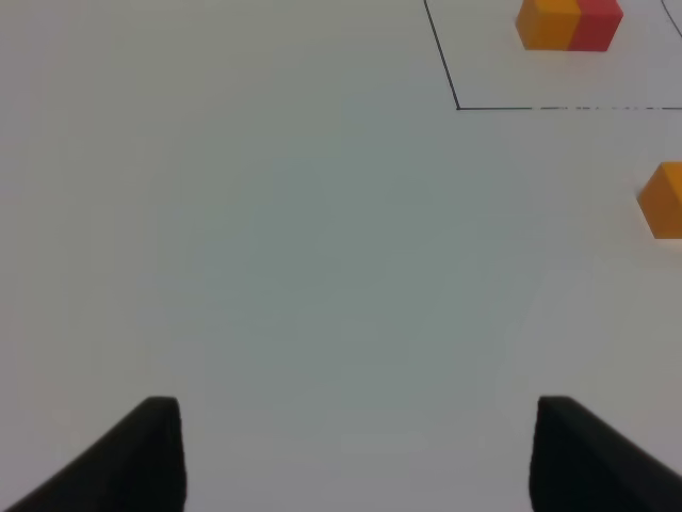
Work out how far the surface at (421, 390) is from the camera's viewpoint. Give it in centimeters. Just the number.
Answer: 31.4
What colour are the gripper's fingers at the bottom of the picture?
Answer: The gripper's fingers are black.
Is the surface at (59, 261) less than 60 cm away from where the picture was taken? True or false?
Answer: True.
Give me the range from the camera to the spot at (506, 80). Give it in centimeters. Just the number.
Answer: 47.0
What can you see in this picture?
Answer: I can see a plain grey surface with thin black lines on it, two orange blocks, a red block and two dark gripper fingers.
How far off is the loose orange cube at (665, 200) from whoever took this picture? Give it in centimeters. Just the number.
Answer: 37.8
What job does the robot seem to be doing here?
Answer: It seems to be moving coloured blocks, possibly placing them inside an area outlined on the surface.
